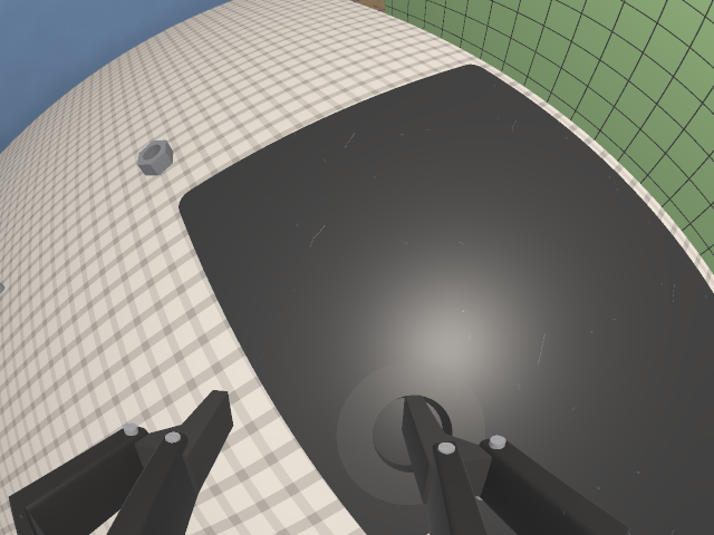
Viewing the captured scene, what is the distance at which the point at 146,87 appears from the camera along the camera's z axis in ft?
0.916

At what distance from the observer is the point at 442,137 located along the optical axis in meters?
0.210

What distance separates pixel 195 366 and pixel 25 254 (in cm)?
23.4

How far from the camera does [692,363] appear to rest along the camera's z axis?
0.128 meters

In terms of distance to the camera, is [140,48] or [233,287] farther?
[140,48]

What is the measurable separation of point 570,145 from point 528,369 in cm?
18.3

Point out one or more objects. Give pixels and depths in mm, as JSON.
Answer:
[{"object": "nut", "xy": [157, 162], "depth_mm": 202}]

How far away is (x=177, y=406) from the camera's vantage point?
0.140 m

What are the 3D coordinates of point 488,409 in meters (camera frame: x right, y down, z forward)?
(0.061, 0.067, 0.134)

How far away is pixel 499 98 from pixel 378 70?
0.353ft

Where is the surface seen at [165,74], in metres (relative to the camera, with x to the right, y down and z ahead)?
(-0.223, -0.226, 0.288)

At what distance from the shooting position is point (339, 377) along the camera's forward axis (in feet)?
0.475

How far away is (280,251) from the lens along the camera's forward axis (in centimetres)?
17.5

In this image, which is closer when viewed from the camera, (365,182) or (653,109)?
(365,182)

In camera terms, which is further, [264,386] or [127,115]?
[127,115]

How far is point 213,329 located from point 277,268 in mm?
47

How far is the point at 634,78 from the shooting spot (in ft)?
0.923

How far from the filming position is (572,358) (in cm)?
14.1
